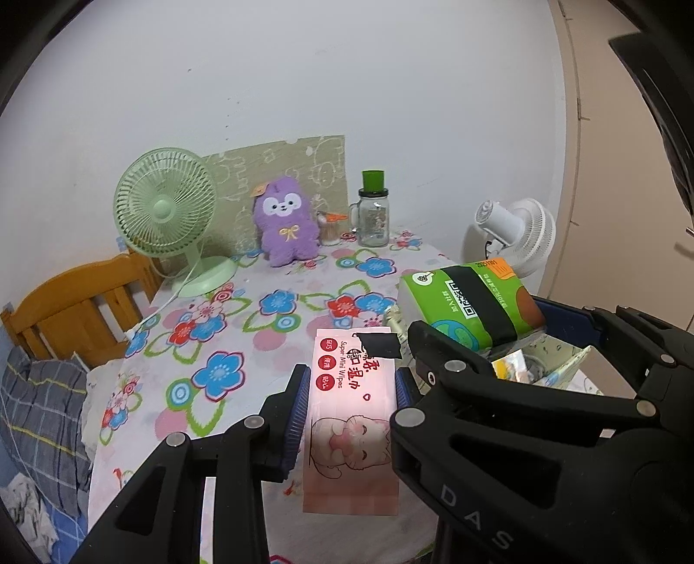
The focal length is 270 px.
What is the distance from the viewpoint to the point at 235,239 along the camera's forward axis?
2.181 feet

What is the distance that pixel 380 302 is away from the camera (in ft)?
1.502

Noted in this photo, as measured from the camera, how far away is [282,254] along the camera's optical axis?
583 millimetres

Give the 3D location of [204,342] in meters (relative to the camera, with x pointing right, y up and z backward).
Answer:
(-0.240, -0.064, -0.392)

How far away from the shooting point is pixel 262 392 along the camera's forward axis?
0.312m

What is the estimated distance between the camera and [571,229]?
0.883 metres

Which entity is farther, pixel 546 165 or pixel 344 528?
pixel 546 165

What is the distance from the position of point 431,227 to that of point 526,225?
1.076ft

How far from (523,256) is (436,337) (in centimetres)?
78.8

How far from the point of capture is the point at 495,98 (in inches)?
24.54

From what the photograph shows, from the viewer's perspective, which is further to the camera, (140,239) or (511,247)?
(511,247)

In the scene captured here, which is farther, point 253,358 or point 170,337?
point 170,337

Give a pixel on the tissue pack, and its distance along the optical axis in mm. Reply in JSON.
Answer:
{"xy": [469, 299], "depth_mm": 123}

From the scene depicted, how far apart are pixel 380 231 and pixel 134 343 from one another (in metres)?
0.603

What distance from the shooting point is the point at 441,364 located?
0.293 feet

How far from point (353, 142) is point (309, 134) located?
4.85 inches

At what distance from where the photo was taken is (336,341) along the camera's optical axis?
132mm

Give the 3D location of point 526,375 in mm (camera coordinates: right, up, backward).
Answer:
(193, -79, -239)

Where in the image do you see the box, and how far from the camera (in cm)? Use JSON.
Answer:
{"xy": [559, 368], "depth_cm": 18.4}
